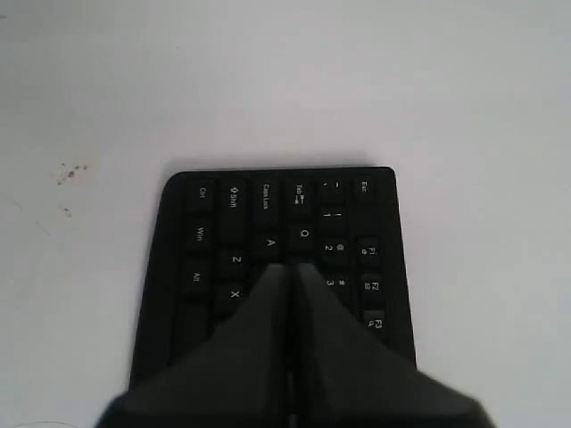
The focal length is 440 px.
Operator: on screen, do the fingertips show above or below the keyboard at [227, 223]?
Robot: below
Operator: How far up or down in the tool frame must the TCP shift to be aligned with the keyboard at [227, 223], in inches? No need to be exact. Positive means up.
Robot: -1
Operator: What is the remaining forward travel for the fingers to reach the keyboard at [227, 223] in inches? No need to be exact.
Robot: 5
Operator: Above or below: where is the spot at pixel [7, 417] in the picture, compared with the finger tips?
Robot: below
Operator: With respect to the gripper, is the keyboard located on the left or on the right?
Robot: left
